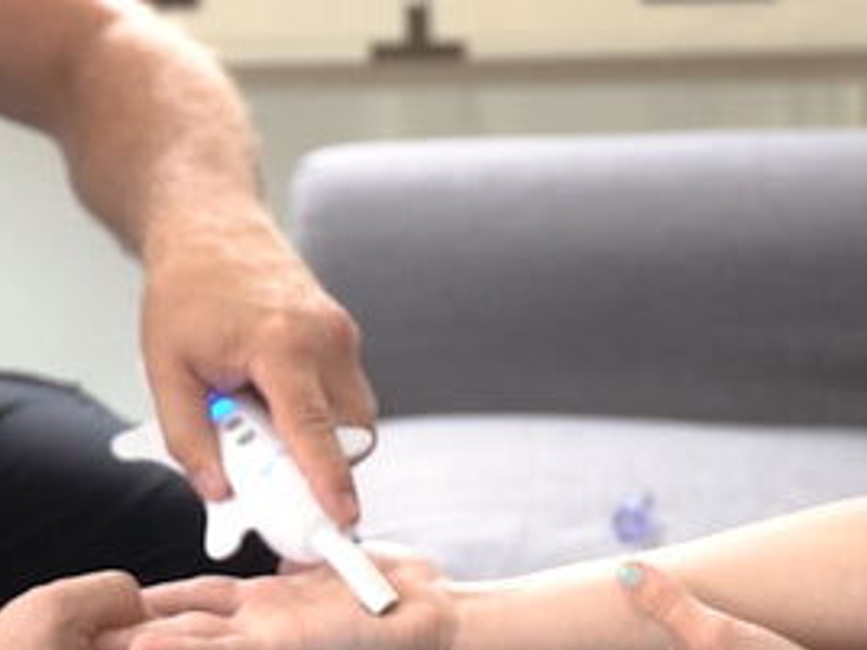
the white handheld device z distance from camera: 1.4 m
